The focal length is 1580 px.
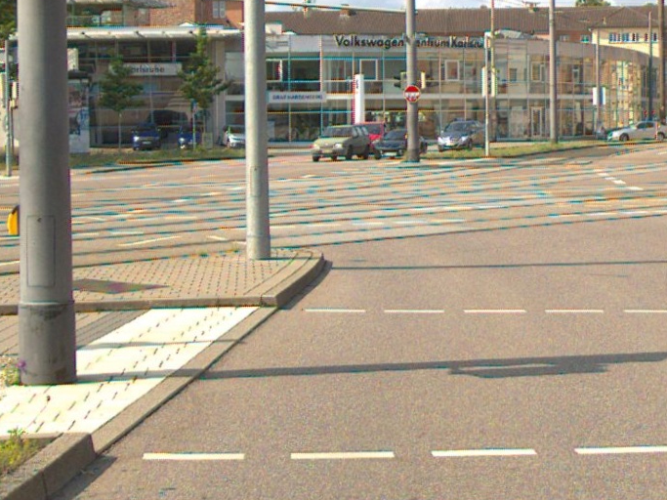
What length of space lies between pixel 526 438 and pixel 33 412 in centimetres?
270

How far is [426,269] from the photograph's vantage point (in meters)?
17.3

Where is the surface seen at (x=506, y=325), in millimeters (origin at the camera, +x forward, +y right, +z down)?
(12516, 1371, 572)

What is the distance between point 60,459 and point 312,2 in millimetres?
53323

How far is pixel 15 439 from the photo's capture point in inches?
288

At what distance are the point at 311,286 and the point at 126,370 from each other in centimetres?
516

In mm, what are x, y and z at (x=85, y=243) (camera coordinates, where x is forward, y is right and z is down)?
(21170, -3255, -88)

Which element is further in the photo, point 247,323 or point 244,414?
point 247,323

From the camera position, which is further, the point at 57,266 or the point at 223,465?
the point at 57,266

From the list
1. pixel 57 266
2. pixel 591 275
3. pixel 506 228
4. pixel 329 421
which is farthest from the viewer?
pixel 506 228

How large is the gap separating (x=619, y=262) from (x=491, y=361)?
800 cm

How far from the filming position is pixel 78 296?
13868 millimetres

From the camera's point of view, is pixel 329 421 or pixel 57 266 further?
pixel 57 266

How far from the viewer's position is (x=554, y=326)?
40.7ft

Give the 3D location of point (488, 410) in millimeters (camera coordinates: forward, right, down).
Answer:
(8815, 864, 851)

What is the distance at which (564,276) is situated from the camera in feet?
54.2

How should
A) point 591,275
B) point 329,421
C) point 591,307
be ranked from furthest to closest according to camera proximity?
point 591,275 → point 591,307 → point 329,421

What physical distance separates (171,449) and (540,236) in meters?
14.1

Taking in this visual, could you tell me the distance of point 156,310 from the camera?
527 inches

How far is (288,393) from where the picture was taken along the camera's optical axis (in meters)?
9.40

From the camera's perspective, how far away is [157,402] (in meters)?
8.93

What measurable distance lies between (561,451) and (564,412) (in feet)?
3.45

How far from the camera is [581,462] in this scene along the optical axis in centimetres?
730
